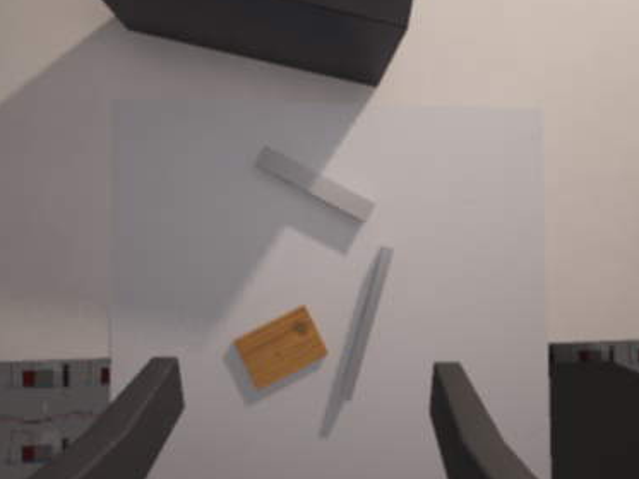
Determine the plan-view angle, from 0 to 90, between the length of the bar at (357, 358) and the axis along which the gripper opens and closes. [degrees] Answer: About 74°
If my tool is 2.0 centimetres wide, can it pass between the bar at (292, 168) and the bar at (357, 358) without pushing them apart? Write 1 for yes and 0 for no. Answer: 1
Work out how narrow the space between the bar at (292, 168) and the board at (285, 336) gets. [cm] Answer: About 9.9 centimetres
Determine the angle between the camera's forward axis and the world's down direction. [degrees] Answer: About 3°
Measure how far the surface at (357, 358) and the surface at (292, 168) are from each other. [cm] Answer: About 19.2 centimetres
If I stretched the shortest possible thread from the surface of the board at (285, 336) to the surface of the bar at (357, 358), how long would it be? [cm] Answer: About 2.2 centimetres
